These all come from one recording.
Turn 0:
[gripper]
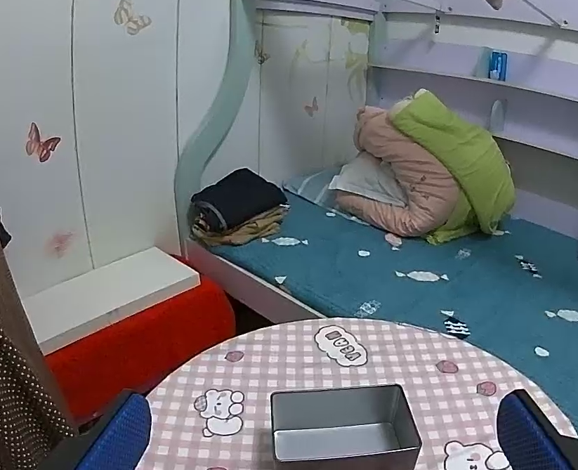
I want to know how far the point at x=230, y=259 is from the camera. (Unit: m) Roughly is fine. 1.5 m
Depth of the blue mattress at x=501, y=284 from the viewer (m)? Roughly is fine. 1.3 m
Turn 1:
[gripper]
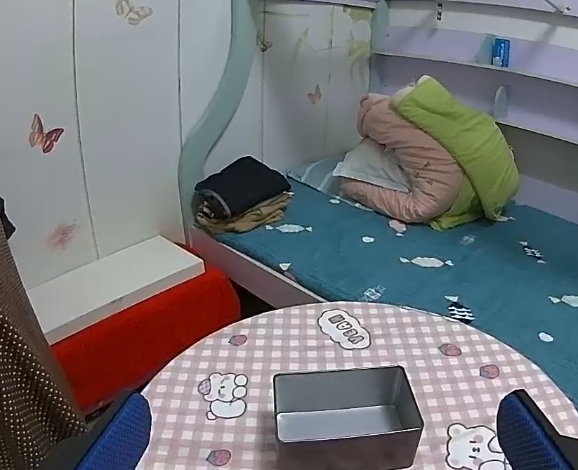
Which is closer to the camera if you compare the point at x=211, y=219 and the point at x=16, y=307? the point at x=16, y=307
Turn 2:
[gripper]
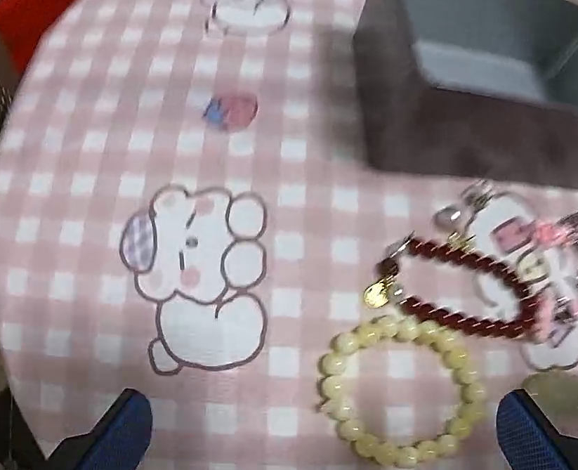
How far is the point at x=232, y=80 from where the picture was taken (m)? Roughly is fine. 0.2 m
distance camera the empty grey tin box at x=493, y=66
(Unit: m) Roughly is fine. 0.2 m
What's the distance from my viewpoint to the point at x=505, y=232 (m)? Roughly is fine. 0.2 m
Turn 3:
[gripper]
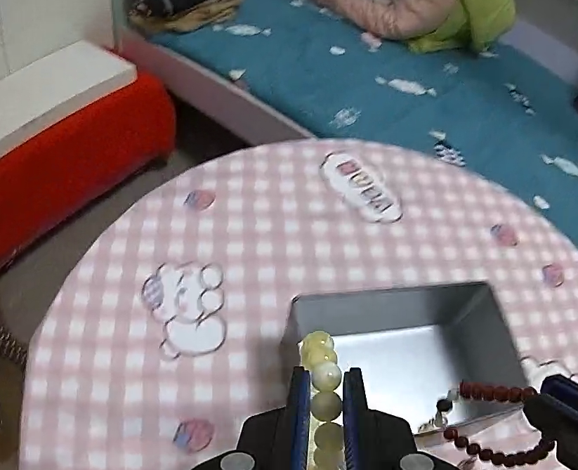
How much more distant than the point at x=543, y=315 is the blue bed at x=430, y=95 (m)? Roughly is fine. 0.8 m
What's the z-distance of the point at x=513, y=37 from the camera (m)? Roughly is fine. 1.5 m
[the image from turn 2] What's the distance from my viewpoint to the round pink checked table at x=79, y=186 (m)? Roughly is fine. 0.2 m
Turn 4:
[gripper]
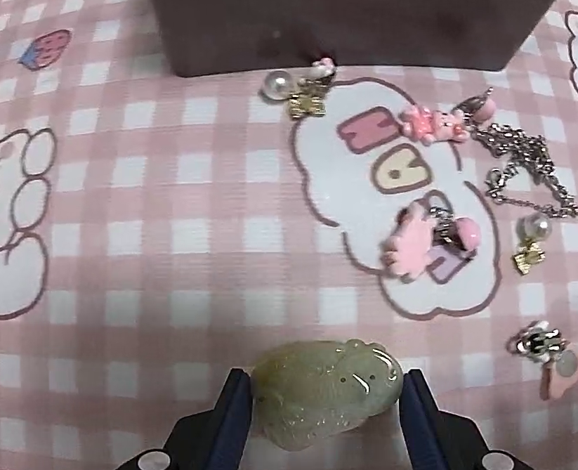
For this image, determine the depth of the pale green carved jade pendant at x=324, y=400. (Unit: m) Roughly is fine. 0.1 m
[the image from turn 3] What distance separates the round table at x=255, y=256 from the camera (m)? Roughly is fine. 0.3 m
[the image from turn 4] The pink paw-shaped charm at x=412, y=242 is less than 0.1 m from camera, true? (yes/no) no
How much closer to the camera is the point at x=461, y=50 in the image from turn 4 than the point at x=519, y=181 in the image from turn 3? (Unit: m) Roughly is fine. 0.8 m
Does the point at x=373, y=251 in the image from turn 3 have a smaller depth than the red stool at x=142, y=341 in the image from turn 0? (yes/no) yes
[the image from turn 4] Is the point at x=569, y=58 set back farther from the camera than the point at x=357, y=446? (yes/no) yes
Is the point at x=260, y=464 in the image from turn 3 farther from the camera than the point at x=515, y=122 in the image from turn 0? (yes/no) no
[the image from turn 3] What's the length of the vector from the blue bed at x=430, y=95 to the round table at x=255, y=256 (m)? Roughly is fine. 0.9 m
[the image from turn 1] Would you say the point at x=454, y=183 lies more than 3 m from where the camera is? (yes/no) no
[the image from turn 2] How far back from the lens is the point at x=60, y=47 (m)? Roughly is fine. 0.2 m
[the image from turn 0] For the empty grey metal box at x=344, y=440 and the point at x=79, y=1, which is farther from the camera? the point at x=79, y=1
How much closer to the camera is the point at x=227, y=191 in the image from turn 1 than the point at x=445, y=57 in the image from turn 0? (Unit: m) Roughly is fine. 0.3 m
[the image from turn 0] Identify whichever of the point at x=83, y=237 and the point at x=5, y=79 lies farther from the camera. the point at x=83, y=237
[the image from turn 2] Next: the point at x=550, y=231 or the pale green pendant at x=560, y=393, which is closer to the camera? the pale green pendant at x=560, y=393
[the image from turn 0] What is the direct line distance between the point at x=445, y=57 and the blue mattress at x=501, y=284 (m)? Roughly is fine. 1.2 m
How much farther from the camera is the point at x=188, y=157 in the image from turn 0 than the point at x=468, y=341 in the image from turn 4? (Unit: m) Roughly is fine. 1.5 m
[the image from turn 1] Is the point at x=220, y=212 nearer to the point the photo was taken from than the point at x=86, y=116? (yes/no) no
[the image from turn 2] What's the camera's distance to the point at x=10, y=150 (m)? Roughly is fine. 0.2 m
